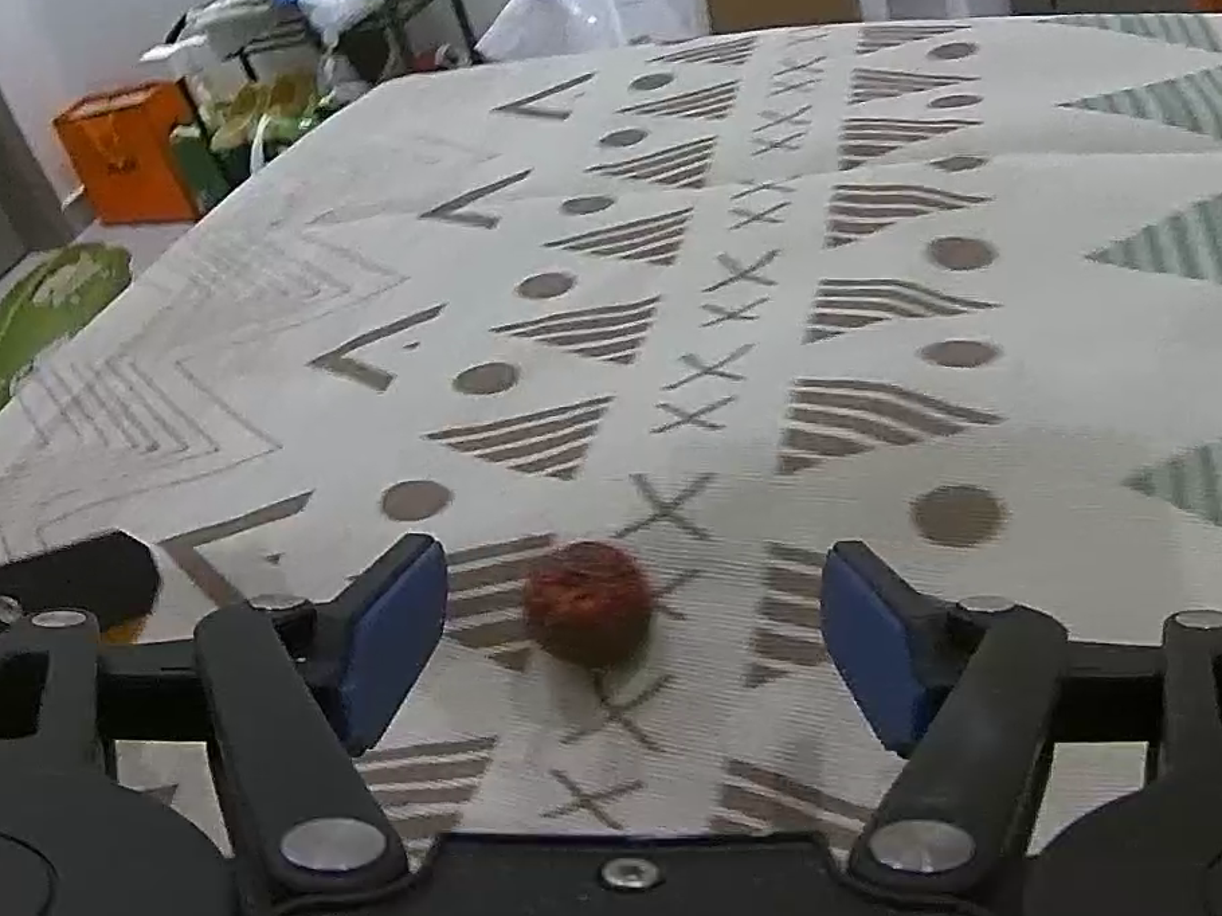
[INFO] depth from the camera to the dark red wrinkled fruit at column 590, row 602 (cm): 18.8
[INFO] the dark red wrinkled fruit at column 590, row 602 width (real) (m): 0.025
